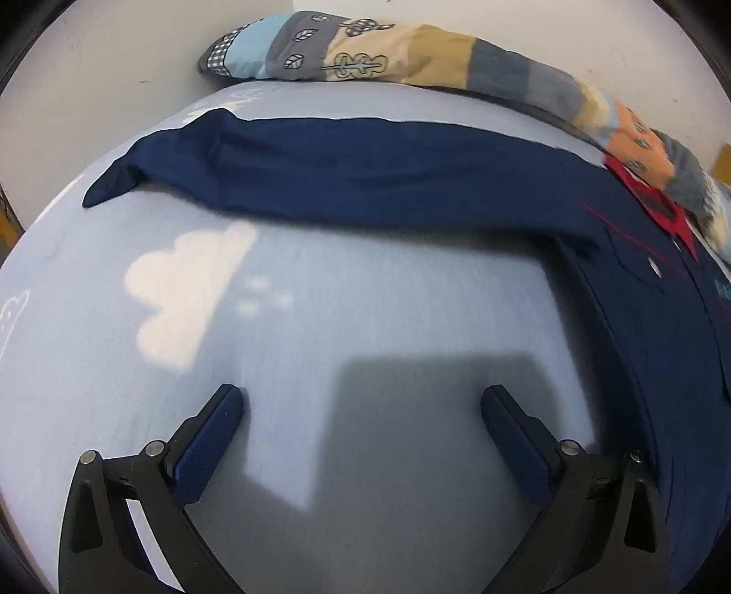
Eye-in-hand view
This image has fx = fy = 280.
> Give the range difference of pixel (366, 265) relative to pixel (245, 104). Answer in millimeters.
-173 millimeters
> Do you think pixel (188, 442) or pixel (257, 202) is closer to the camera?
pixel (188, 442)
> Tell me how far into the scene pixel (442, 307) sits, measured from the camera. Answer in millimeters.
111 millimeters
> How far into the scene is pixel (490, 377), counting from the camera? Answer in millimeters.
94 millimeters
